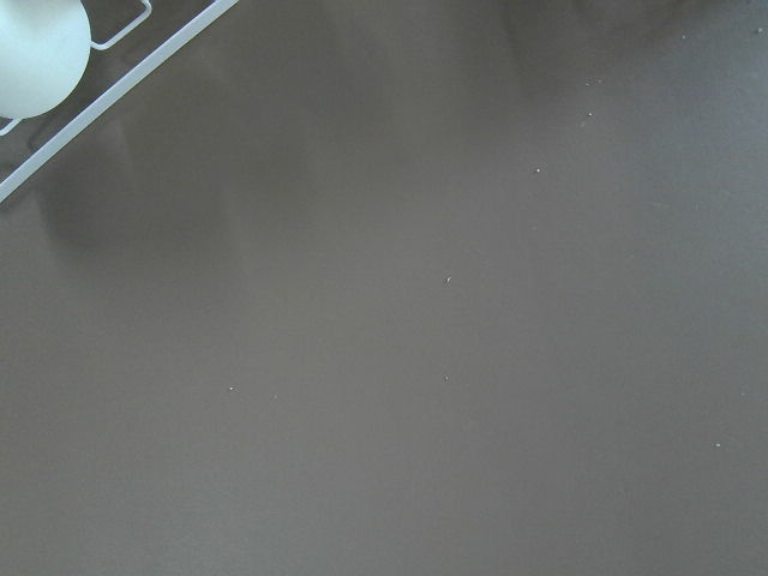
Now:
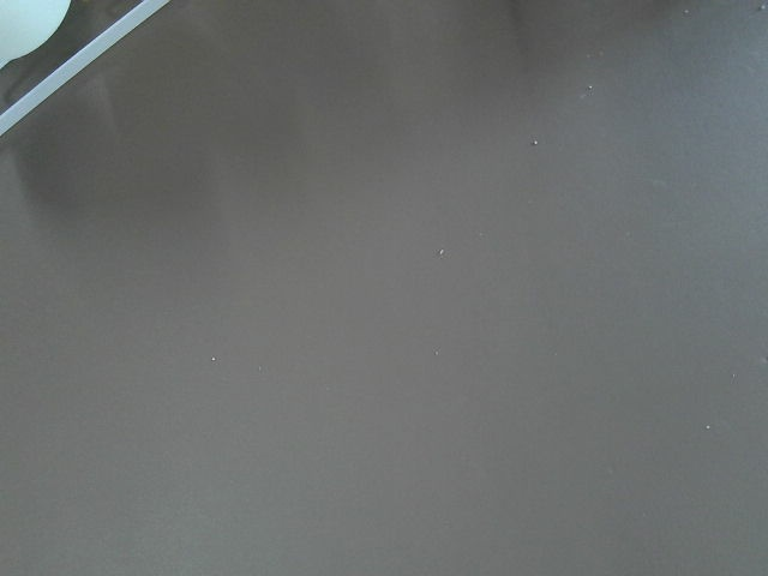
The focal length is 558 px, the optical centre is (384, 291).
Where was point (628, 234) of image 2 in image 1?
[632, 257]
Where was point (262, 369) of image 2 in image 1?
[277, 396]
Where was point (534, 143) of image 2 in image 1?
[536, 171]
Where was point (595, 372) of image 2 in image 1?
[604, 393]
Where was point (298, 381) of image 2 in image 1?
[312, 407]
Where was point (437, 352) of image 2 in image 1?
[447, 376]
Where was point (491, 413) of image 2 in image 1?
[501, 435]
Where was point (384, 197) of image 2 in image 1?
[391, 228]
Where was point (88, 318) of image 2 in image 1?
[111, 351]
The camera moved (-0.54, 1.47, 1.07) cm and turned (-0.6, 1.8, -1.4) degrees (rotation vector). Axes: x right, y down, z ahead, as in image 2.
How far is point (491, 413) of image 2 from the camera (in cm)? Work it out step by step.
Same point in image 1: (501, 435)
Lens distortion: small
With the camera's turn undone = (501, 435) rotated by (0.6, -1.8, 1.4) degrees = (479, 431)
Parallax in y = 431 - 413 = 18 px
Pixels from centre = 431 - 291 = 140 px
Depth = (focal length * move down - pixels from centre * move ahead) / parallax = (558 * 1.47 - 140 * 1.07) / 18 = (820.26 - 149.8) / 18 = 670.46 / 18 = 37.2 cm
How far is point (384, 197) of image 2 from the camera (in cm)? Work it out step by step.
Same point in image 1: (391, 228)
Lens distortion: small
With the camera's turn undone = (391, 228) rotated by (0.6, -1.8, 1.4) degrees = (375, 222)
Parallax in y = 222 - 197 = 25 px
Pixels from centre = 222 - 291 = -69 px
Depth = (focal length * move down - pixels from centre * move ahead) / parallax = (558 * 1.47 - (-69) * 1.07) / 25 = (820.26 - (-73.83)) / 25 = 894.09 / 25 = 35.8 cm
